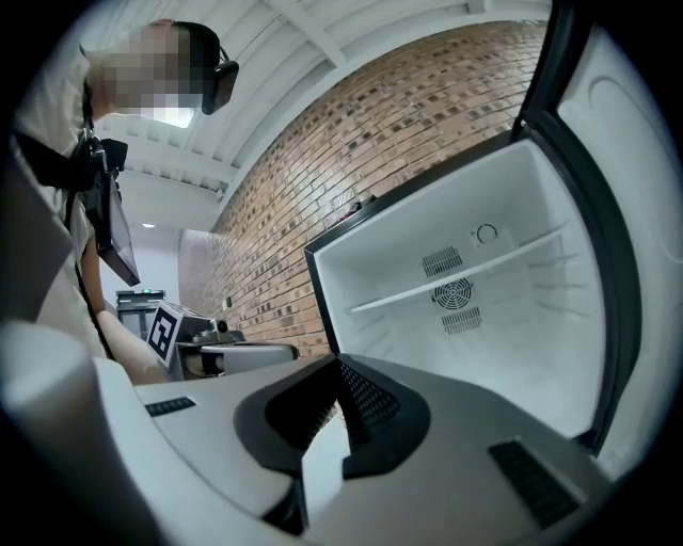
Does the spot at (x=206, y=227) sit beyond the 1000 mm mark from the camera? Reply YES or NO.
Answer:
YES.
what's the real distance the spot at (x=234, y=353) to the spot at (x=259, y=147)
[mm] Leave out the unit.
Answer:
1646
depth from camera for the spot at (x=425, y=189)
[mm] Leave out the unit.
Answer:
171
closest to cam between the spot at (x=238, y=153) and the spot at (x=445, y=322)?
Answer:
spot at (x=445, y=322)
What distance separates the spot at (x=234, y=353) from the camera in mm? Leave out the unit.
Answer:
132
Camera distance of the spot at (x=259, y=147) in mm? Leave out the unit.
Answer:
1120
